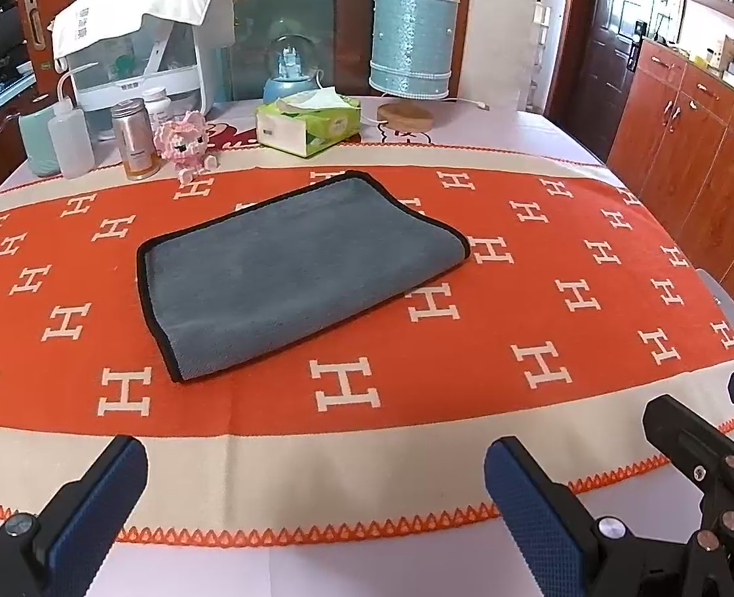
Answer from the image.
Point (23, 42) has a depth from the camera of 122.6 centimetres.
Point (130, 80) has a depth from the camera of 51.6 centimetres.
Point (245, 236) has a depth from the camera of 39.1 centimetres.
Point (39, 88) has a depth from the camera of 59.0 centimetres.
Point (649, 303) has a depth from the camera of 40.3 centimetres.
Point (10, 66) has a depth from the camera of 119.7 centimetres.
